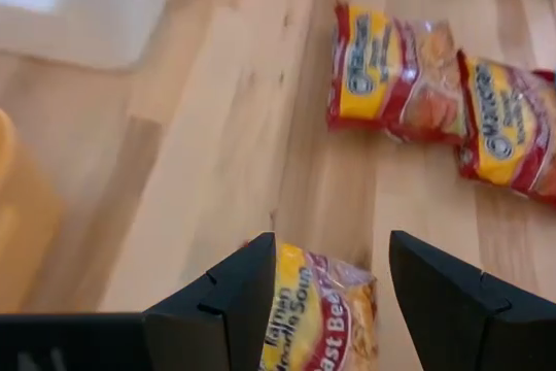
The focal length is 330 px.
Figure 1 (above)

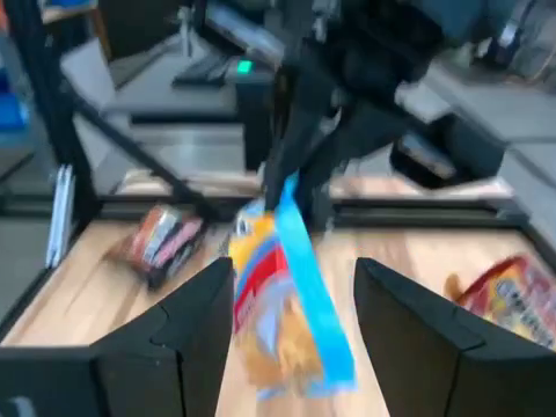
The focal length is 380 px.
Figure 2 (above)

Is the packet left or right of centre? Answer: left
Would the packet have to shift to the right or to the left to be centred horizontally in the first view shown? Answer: left
